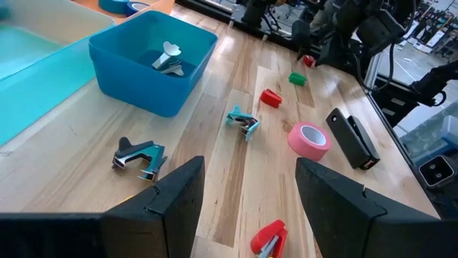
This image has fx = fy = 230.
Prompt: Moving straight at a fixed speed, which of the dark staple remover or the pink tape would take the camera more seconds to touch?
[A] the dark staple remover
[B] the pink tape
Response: B

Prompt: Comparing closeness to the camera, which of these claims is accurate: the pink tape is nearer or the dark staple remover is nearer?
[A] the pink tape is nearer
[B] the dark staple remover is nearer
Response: B

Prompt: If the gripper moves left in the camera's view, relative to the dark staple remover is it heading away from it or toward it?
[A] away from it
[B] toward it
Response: B

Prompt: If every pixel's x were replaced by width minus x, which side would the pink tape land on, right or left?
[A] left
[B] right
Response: A

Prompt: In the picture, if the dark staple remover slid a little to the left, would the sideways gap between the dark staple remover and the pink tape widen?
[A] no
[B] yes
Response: B

